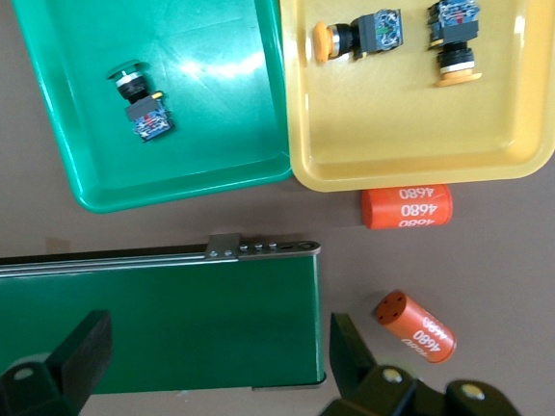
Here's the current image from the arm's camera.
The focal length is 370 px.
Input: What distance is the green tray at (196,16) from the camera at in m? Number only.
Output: 0.377
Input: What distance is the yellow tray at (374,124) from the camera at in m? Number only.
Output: 0.397
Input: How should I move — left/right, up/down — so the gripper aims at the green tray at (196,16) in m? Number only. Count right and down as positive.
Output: [-0.041, -0.206]
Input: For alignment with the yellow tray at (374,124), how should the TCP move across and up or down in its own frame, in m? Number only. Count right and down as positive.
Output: [+0.147, -0.098]
